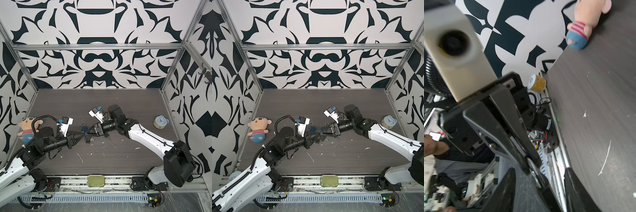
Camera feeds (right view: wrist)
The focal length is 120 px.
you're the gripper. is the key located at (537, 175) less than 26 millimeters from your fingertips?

Yes

